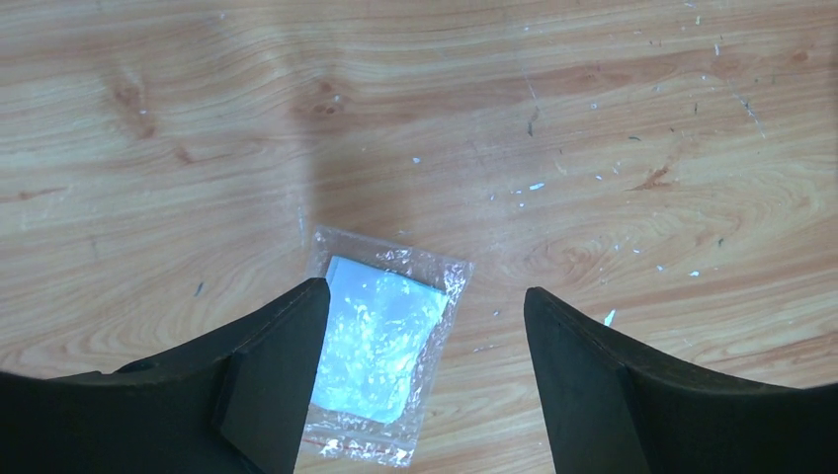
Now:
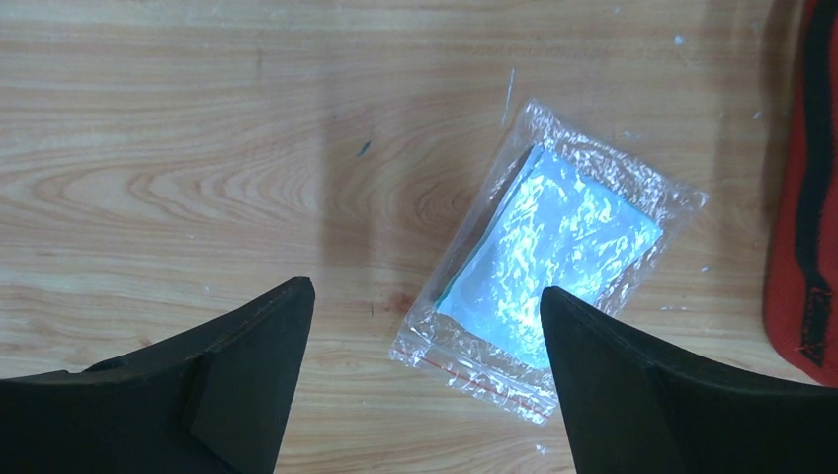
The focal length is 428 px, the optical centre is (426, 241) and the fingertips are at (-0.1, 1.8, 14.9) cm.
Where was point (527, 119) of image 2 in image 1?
[320, 239]
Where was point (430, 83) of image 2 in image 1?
[236, 230]
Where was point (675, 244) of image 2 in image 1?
[465, 301]
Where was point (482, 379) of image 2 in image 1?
[348, 442]
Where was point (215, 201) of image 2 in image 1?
[83, 357]
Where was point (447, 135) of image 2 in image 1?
[262, 265]
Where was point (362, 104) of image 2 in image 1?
[186, 257]
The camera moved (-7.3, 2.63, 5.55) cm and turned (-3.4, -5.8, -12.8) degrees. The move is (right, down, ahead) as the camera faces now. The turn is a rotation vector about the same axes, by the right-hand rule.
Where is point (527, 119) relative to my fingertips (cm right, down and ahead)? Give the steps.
Same point in image 1: (320, 239)
Lens distortion: small
Corrected for the turn = (320, 239) rotated by (3.4, 5.8, 12.8) degrees = (370, 196)
Parallax in x = 370 − 527 = -157 px
Pixels from centre = 370 − 426 = -56 px
Depth = (focal length × move right − pixels from centre × move ahead) ÷ parallax = (428 × (-7.3) − (-56) × 5.55) ÷ (-157) = (-3124.4 − (-310.8)) ÷ (-157) = -2813.6 ÷ (-157) = 17.9 cm
Right of the camera = (x − centre x) × depth ÷ focal length = (527 − 426) × 17.9 ÷ 428 = 4.2 cm
Down from the camera = (y − centre y) × depth ÷ focal length = (119 − 241) × 17.9 ÷ 428 = -5.1 cm
Offset = (right, down, depth) − fingertips = (4.2, -5.1, 17.9) − (-0.1, 1.8, 14.9) = (4.3, -6.9, 3.0) cm
If I closed now, would that point be between the fingertips? no
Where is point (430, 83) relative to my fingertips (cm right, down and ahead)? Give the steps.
Same point in image 1: (236, 230)
Lens distortion: small
Corrected for the turn = (236, 230) rotated by (3.4, 5.8, 12.8) degrees = (294, 170)
Parallax in x = 294 − 430 = -136 px
Pixels from centre = 294 − 426 = -132 px
Depth = (focal length × move right − pixels from centre × move ahead) ÷ parallax = (428 × (-7.3) − (-132) × 5.55) ÷ (-136) = (-3124.4 − (-732.6)) ÷ (-136) = -2391.8 ÷ (-136) = 17.6 cm
Right of the camera = (x − centre x) × depth ÷ focal length = (430 − 426) × 17.6 ÷ 428 = 0.2 cm
Down from the camera = (y − centre y) × depth ÷ focal length = (83 − 241) × 17.6 ÷ 428 = -6.5 cm
Offset = (right, down, depth) − fingertips = (0.2, -6.5, 17.6) − (-0.1, 1.8, 14.9) = (0.3, -8.3, 2.7) cm
If I closed now, would that point be between the fingertips? no
